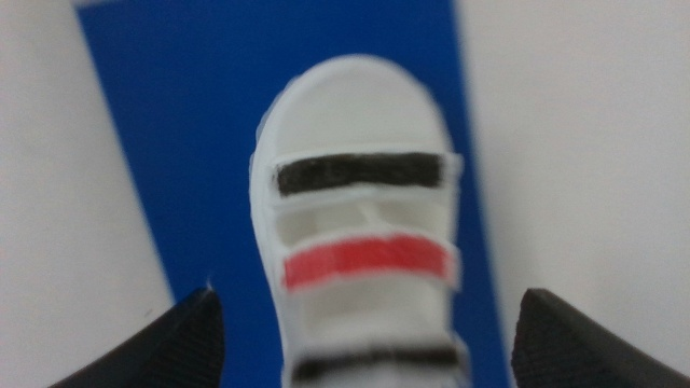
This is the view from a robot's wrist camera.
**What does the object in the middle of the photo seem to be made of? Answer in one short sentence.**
It seems to be made of plastic, though the blur makes it hard to be certain.

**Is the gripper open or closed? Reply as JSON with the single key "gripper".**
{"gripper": "open"}

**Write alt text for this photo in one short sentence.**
A blurry view of a white, rounded object with black and red bands in front of a blue rectangle on a pale surface.

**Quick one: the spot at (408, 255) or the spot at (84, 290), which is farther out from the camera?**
the spot at (84, 290)

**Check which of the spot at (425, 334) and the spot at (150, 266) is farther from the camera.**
the spot at (150, 266)

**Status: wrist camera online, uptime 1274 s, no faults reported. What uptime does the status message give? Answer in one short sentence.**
The uptime is 1274 s.

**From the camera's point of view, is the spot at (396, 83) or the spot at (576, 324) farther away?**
the spot at (396, 83)

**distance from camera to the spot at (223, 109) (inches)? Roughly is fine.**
6 inches

